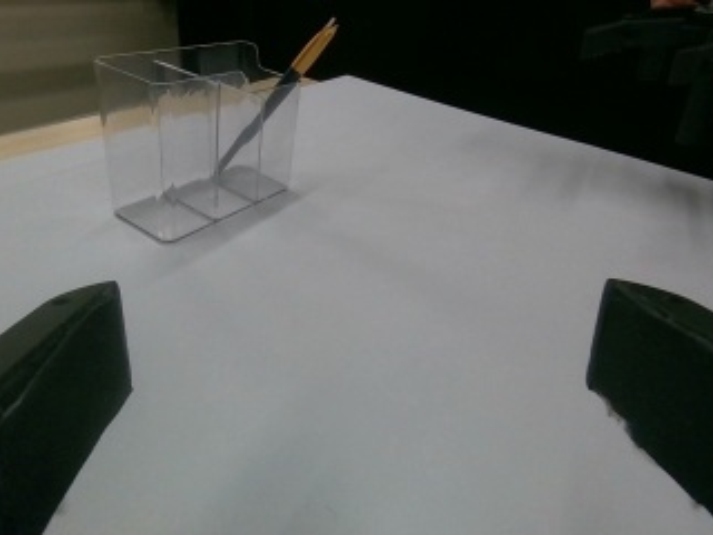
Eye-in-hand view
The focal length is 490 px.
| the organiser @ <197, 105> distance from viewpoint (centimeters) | 27.7 |
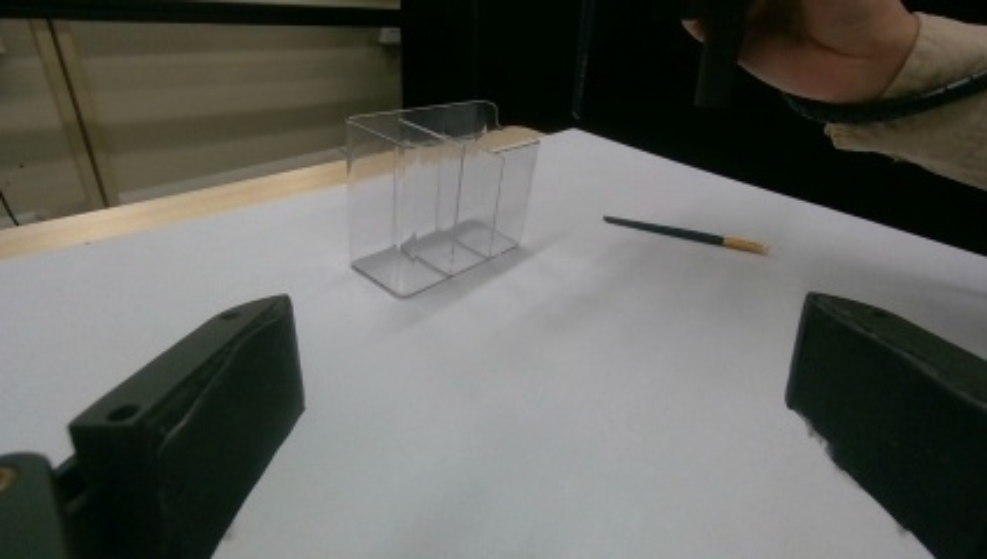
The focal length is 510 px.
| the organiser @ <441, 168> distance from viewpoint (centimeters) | 29.7 |
